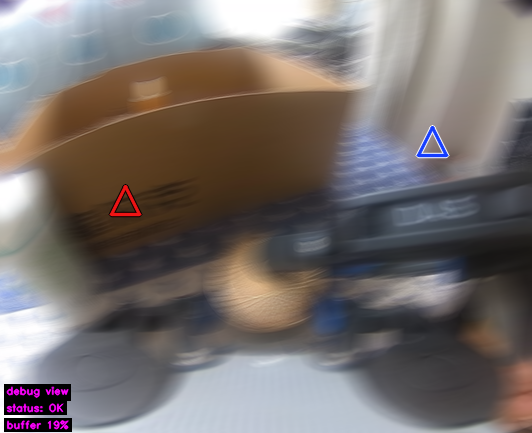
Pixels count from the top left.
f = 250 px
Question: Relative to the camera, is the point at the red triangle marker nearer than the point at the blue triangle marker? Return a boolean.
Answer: True

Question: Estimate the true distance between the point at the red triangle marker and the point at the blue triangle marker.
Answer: ~136.0 centimetres.

